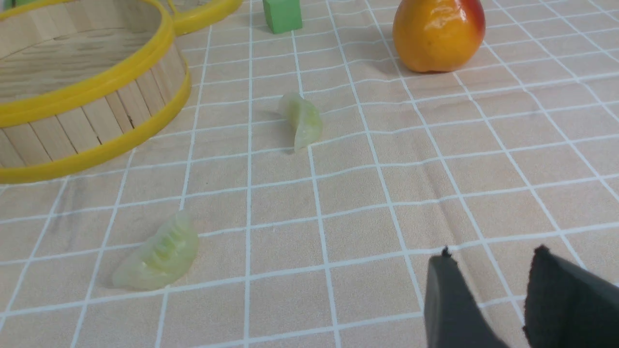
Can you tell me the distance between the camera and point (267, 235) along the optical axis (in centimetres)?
29.3

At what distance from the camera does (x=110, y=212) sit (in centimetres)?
32.3

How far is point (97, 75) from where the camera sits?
337 mm

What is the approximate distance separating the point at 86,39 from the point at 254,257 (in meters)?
0.35

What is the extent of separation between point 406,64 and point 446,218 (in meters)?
0.19

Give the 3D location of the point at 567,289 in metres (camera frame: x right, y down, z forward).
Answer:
(0.052, 0.022, 0.092)

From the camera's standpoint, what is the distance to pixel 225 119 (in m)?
0.40

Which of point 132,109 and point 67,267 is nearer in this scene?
point 67,267

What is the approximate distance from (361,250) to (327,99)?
17.9cm

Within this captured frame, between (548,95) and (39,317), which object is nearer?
(39,317)

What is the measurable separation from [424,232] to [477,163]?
0.263ft

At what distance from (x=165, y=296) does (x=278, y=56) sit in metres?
0.30

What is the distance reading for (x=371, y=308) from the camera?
0.25 metres

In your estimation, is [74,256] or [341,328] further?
[74,256]

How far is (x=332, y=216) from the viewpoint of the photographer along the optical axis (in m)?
0.30

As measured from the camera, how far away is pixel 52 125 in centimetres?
33.2

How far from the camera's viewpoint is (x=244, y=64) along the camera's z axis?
47.0cm

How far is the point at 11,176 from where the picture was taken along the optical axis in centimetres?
35.2

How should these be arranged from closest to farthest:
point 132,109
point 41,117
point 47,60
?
1. point 41,117
2. point 132,109
3. point 47,60

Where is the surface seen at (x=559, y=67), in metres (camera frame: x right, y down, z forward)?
(0.223, -0.106, 0.408)

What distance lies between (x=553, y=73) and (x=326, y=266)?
11.43 inches

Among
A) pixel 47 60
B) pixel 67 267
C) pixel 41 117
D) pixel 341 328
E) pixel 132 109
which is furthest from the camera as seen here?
pixel 47 60

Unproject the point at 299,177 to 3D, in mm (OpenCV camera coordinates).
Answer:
(-15, -4, 332)
